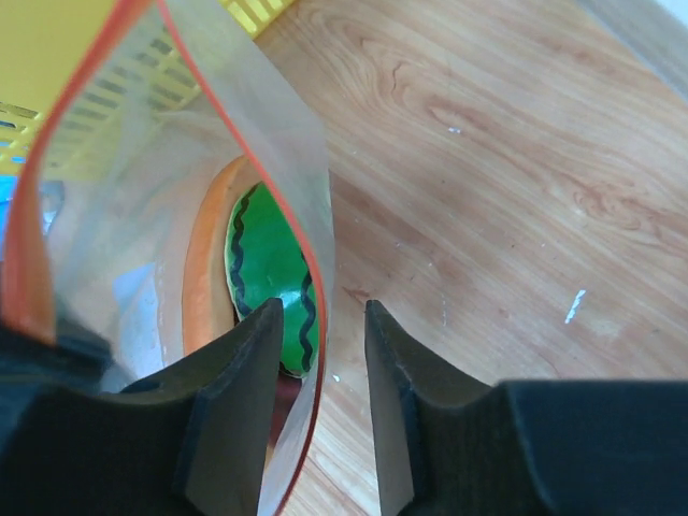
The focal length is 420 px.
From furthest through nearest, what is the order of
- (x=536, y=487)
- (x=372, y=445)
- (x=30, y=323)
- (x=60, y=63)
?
1. (x=372, y=445)
2. (x=60, y=63)
3. (x=30, y=323)
4. (x=536, y=487)

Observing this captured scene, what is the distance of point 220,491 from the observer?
77mm

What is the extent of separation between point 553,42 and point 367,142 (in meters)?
0.154

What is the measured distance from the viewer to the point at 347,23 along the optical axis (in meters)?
0.353

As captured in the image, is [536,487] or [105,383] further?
[105,383]

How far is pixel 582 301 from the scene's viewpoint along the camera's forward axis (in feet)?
0.959

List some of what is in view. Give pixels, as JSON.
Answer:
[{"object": "green-striped watermelon wedge", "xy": [267, 270]}, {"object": "zipper", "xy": [310, 241]}]

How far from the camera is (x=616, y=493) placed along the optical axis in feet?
0.093

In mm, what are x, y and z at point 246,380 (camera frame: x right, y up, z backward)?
(-21, -28, -93)

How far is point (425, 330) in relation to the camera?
12.76 inches

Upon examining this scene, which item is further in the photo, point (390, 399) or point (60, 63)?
point (60, 63)

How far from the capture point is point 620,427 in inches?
1.22

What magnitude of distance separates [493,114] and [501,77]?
0.092 ft

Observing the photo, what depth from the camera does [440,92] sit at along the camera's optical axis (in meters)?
0.328

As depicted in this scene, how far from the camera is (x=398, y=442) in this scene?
7.1 centimetres

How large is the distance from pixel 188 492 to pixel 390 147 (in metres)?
0.307

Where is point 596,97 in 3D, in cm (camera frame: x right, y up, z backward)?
(18.2, 11.2, -29.4)

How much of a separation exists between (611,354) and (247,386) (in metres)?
0.285
